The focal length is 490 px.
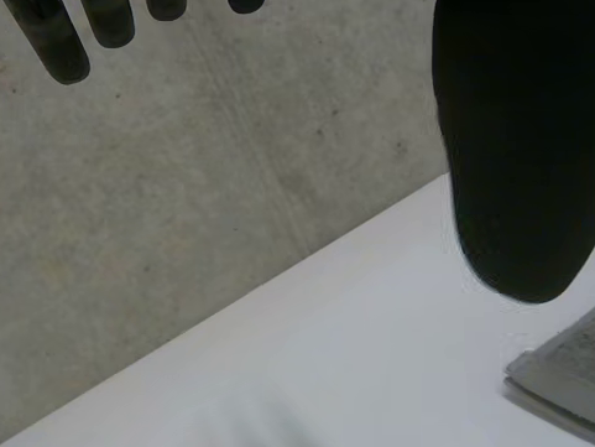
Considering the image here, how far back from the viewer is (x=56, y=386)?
599 mm

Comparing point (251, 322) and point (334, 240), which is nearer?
point (251, 322)

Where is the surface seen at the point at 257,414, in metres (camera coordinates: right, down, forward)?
(-0.037, 0.176, 0.456)

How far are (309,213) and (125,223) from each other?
0.855 ft

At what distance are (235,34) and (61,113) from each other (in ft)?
0.843

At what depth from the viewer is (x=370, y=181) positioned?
751 mm

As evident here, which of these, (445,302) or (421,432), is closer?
(421,432)

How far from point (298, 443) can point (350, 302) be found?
7.09 inches

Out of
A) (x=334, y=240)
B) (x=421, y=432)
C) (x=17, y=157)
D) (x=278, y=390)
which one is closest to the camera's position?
(x=421, y=432)

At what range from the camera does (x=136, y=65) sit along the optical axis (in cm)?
61.3

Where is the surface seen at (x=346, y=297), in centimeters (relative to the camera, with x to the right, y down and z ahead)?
(5.5, 8.4, 56.2)

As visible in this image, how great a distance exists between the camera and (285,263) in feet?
2.312

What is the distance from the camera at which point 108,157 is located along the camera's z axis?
1.991ft

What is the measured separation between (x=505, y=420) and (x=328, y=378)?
0.161 metres

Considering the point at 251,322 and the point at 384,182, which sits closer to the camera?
the point at 251,322

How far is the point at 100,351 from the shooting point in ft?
2.022

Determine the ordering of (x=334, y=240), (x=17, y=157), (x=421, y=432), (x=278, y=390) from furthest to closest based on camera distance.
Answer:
(x=334, y=240) → (x=17, y=157) → (x=278, y=390) → (x=421, y=432)

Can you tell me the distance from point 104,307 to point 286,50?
0.434 metres

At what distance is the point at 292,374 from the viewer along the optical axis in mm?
483

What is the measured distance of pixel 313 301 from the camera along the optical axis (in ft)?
1.928

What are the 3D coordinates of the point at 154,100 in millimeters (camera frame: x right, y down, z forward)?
(-190, -162, 624)

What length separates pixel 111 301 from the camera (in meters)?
0.618

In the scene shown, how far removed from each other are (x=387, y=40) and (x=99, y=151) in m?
0.462
